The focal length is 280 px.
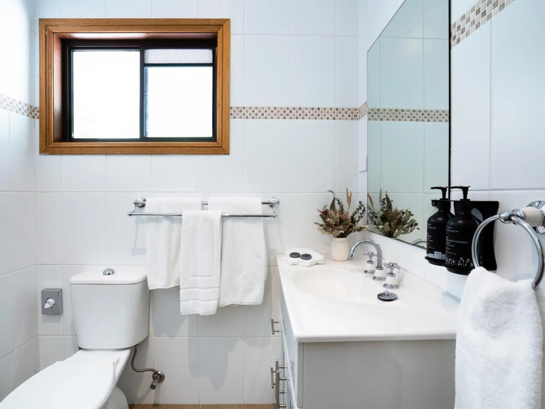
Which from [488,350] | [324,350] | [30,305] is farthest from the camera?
[30,305]

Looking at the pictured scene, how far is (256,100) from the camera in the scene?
1533 mm

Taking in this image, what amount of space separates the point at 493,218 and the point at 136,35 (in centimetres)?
182

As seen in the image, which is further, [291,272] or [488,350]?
[291,272]

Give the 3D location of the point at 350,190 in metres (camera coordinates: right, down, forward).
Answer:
(0.43, -0.08, 1.57)

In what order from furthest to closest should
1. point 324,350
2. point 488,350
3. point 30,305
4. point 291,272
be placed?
1. point 30,305
2. point 291,272
3. point 324,350
4. point 488,350

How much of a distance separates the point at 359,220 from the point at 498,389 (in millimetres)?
1024

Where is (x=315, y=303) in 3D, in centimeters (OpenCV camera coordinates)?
(12, 28, 81)

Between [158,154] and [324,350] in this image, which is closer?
[324,350]

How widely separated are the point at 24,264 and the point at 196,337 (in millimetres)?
972

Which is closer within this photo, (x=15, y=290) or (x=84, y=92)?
(x=15, y=290)

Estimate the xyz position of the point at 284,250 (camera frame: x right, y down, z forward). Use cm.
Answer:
(6, 25, 155)

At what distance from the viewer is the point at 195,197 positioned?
1.53 m

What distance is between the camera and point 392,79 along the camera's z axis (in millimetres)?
1182

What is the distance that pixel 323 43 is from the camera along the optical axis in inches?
60.6

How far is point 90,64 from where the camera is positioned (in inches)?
64.8

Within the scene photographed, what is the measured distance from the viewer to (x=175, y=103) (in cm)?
166

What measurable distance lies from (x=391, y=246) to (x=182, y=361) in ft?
4.10

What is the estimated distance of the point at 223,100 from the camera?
4.98 ft

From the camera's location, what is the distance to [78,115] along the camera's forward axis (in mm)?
1649

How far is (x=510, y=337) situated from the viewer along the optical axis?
50cm

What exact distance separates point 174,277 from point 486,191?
1.33 m

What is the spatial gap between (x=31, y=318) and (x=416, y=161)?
2016 millimetres
